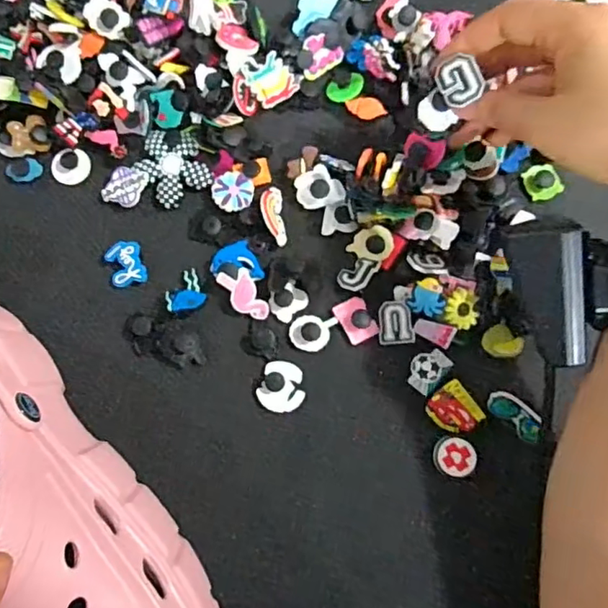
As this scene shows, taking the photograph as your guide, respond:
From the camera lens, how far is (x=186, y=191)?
34.7cm

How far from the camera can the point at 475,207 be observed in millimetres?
367

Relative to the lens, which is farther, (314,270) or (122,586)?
(314,270)

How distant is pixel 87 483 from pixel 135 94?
243 millimetres

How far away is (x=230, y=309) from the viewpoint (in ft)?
1.101

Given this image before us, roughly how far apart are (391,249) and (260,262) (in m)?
0.079

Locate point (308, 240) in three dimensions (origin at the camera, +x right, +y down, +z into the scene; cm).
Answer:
(0.2, -4.0, 35.0)

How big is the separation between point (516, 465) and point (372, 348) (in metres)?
0.101

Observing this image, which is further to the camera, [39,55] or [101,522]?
[39,55]

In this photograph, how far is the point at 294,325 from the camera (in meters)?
0.336

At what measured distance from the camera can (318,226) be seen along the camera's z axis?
1.159 ft

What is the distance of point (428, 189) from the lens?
1.155ft

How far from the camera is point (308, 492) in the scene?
33.6cm

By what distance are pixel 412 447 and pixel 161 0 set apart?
32.1 cm

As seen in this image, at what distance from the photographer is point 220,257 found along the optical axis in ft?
1.101

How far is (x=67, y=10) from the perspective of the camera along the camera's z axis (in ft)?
1.163

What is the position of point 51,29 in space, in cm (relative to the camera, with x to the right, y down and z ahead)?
(-16.4, -17.8, 34.2)

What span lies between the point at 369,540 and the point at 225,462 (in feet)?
0.321

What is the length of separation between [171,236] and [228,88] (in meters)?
0.102

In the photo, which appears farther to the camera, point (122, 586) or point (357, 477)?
point (357, 477)

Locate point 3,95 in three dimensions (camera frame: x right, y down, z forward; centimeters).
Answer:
(-19.0, -13.3, 33.0)
